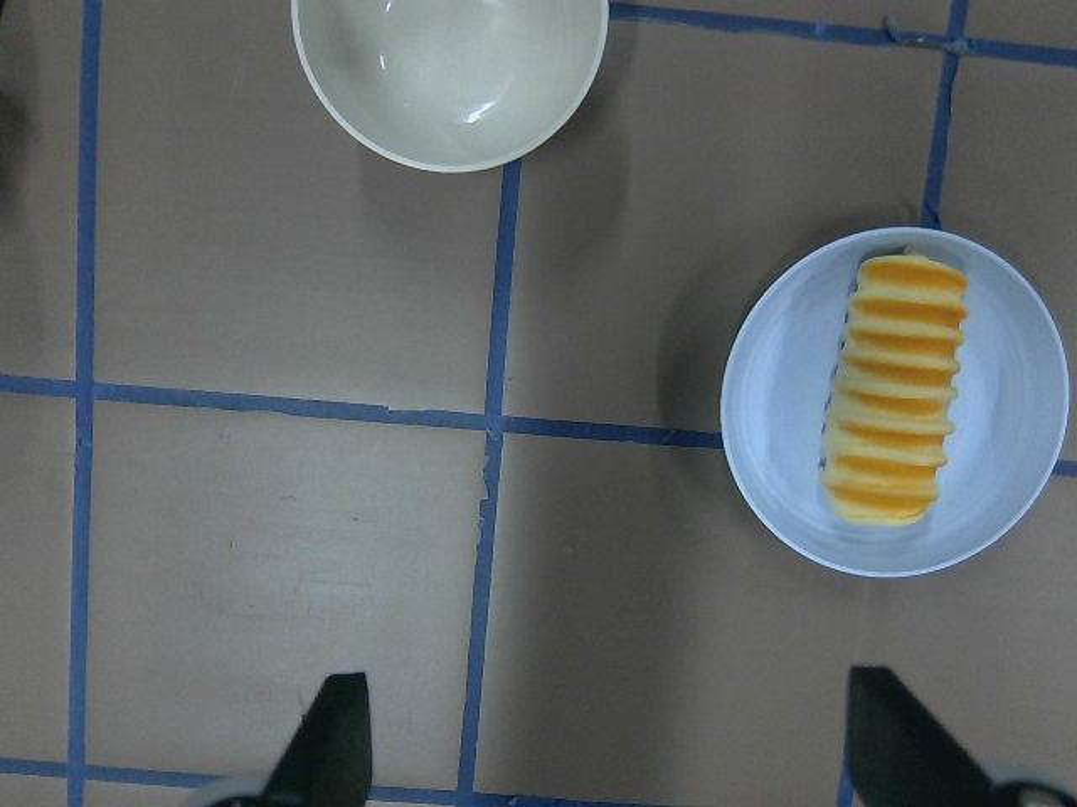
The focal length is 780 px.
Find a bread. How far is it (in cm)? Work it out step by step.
Location: (892, 411)
Edges: (874, 525), (915, 255)
Apparent size = sqrt((915 - 874)^2 + (525 - 255)^2) = 273 px
True size: about 15.0 cm
Distance from the camera = focal length * true size / apparent size = 780 * 15.0 / 273 = 42.9 cm
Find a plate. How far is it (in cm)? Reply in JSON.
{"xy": [774, 421], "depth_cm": 46.8}
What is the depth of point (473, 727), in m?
0.488
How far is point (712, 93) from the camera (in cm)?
44.8
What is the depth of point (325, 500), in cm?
47.0
